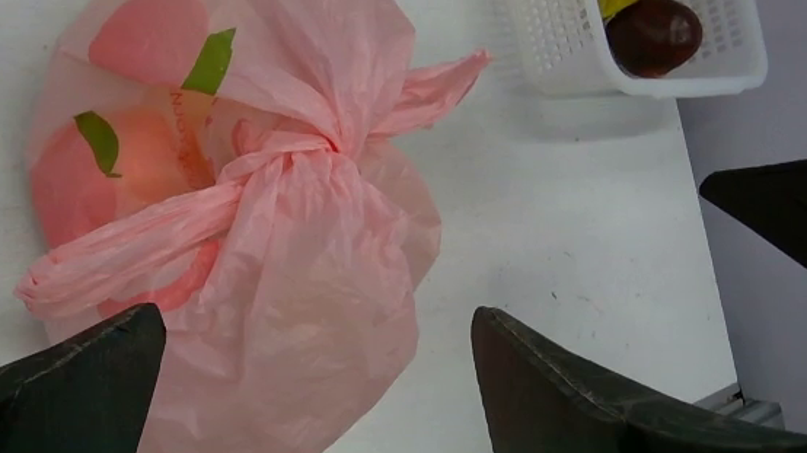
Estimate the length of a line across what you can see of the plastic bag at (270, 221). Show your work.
Actual size ~ 23.6 cm
Opposite edges: (26, 161), (432, 262)
Size in the image = sqrt((432 - 26)**2 + (262 - 161)**2) = 418 px
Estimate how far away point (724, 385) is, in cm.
64.9
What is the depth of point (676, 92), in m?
0.49
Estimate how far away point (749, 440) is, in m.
0.06
